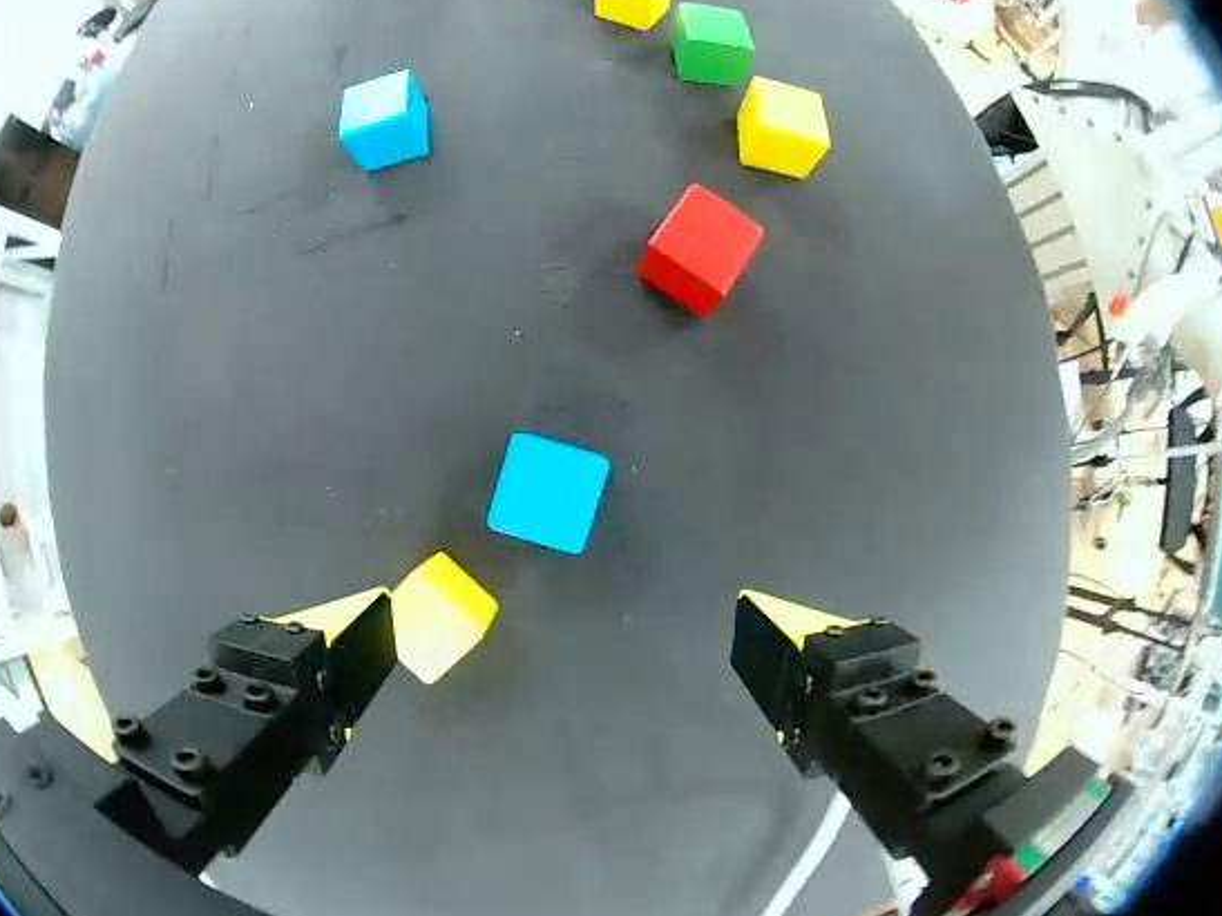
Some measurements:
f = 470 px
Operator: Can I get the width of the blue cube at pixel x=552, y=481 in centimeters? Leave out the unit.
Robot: 3.0
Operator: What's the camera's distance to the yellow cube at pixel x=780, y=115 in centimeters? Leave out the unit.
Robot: 13.8
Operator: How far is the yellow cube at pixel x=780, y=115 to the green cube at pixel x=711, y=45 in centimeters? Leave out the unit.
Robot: 4.7
